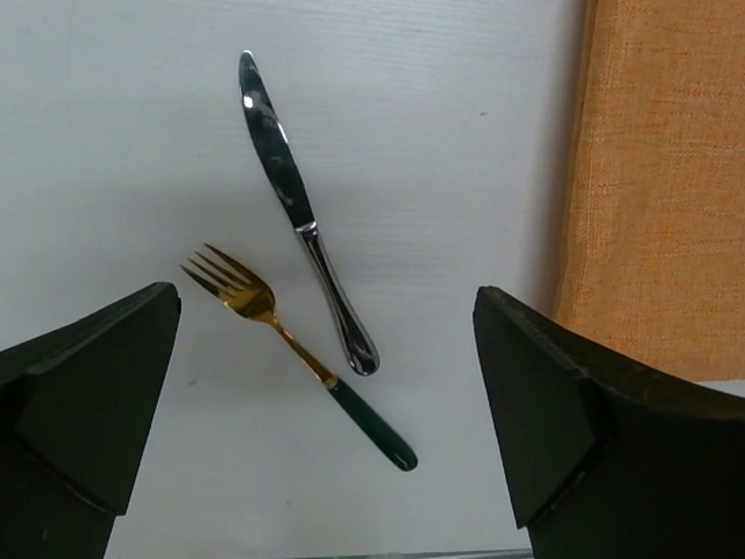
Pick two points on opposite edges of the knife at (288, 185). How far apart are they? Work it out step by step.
Actual size: about 18.4 cm
Edges: (238, 65), (368, 374)
Size in the image = sqrt((368 - 238)^2 + (374 - 65)^2) = 335 px
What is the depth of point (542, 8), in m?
0.261
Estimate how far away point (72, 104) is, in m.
0.252
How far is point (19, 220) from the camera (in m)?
0.265
